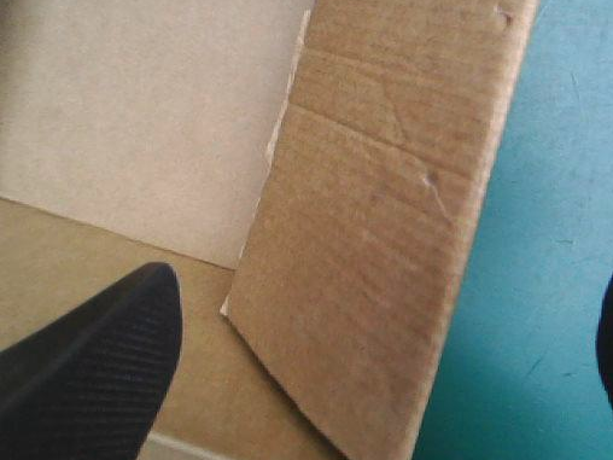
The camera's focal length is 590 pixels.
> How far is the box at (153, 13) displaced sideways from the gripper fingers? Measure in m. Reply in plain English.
Lining my fingers up with the box at (153, 13) takes a sideways move of 0.101 m to the left.
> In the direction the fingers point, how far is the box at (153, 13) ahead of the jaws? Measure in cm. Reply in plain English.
The axial distance from the jaws to the box at (153, 13) is 15.9 cm.
